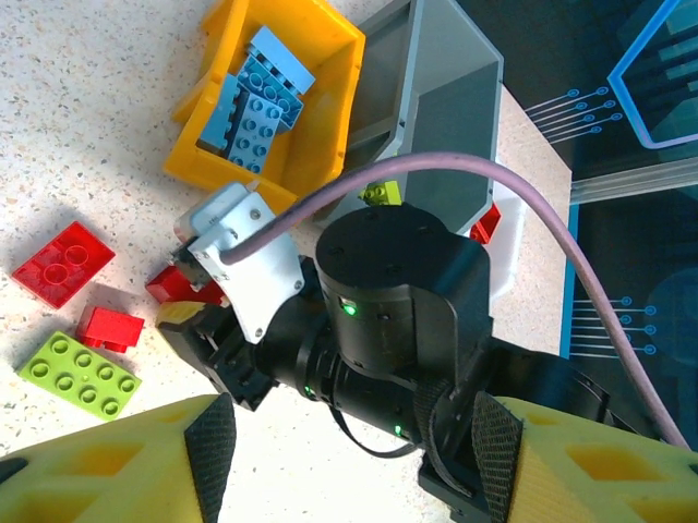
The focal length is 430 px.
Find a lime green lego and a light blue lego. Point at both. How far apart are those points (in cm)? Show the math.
Lime green lego: pixel (67, 369), depth ≈ 25.9 cm
Light blue lego: pixel (265, 44), depth ≈ 36.4 cm
Gap in the image plane ≈ 27.4 cm
Depth gap = 36.4 − 25.9 = 10.5 cm
Total distance = √(gap in the image plane² + depth gap²) = √(27.4² + 10.5²) = 29.3 cm
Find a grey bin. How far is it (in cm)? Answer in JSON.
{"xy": [430, 82], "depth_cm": 52.7}
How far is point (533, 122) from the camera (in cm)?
80.2
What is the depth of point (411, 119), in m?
0.540
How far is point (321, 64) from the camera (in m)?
0.409
